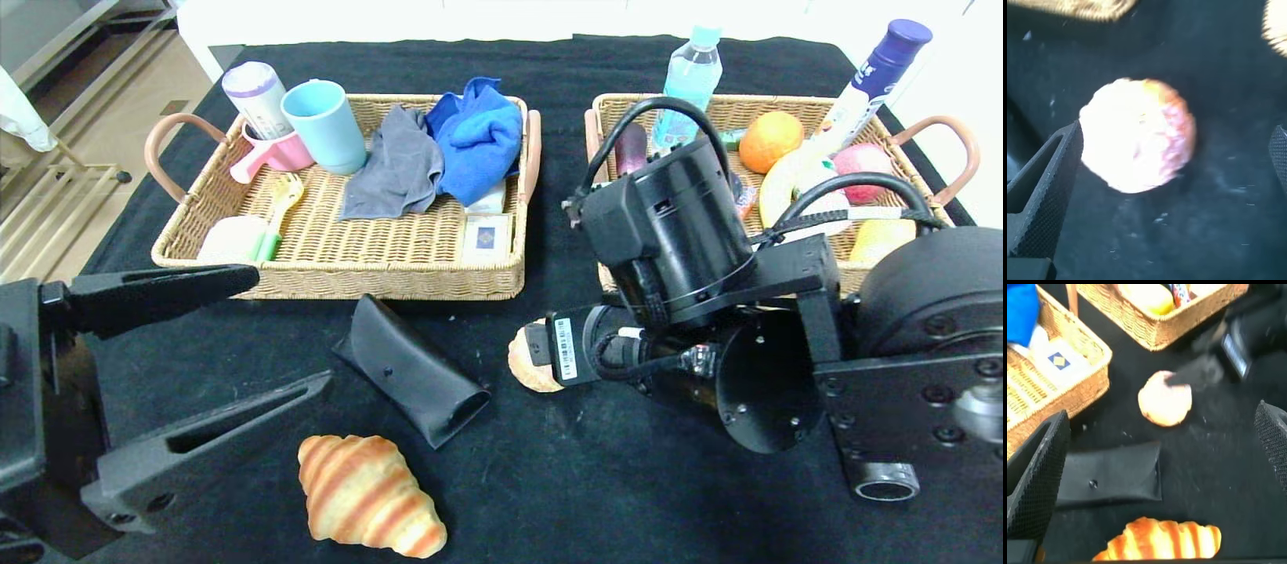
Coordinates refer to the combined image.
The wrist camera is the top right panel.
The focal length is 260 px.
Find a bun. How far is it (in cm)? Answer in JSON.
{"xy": [1137, 135], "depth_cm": 14.3}
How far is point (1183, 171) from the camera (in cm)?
19.5
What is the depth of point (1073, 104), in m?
0.20
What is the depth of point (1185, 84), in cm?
19.1
